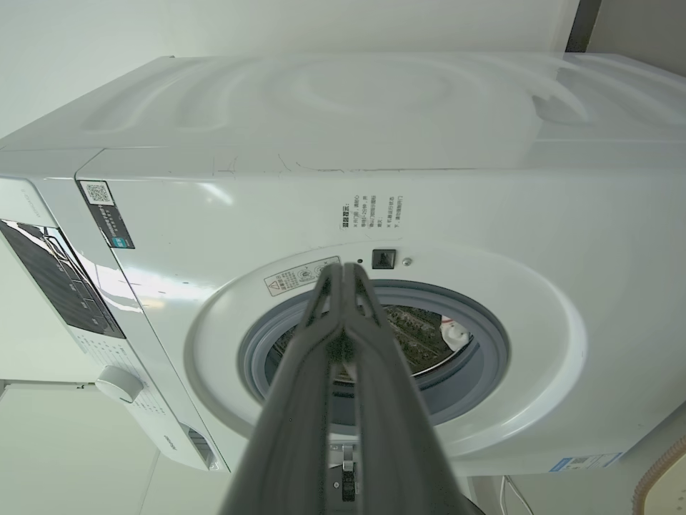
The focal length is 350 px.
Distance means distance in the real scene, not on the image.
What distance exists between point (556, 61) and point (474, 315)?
52.8 centimetres

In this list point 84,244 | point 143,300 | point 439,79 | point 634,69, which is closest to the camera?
point 84,244

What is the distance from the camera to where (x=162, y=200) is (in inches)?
10.63

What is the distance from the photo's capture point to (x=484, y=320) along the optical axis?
0.39 metres

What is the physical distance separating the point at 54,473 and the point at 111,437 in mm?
190

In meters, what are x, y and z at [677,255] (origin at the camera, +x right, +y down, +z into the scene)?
(0.304, -0.002, 0.310)

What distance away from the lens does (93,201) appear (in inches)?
10.67

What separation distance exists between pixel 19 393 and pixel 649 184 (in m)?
1.94

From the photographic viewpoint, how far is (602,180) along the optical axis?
261 mm

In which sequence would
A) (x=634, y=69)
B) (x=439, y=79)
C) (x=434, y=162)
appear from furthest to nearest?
(x=634, y=69), (x=439, y=79), (x=434, y=162)

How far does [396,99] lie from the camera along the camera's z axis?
401mm

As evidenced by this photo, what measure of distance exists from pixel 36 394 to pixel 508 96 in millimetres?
1803

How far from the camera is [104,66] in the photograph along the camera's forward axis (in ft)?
2.38

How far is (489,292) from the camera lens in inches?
14.39

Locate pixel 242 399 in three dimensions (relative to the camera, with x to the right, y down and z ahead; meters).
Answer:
(-0.145, 0.204, 0.501)

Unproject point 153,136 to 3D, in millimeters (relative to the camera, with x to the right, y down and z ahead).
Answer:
(-174, -111, 314)

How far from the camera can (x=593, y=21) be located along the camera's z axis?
69.2 centimetres

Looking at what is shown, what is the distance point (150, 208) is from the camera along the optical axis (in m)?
0.27

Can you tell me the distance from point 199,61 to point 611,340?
2.533 ft

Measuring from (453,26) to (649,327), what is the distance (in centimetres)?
65.3

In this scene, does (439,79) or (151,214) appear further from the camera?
(439,79)

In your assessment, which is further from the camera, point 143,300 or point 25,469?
point 25,469

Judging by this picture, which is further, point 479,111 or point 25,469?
point 25,469
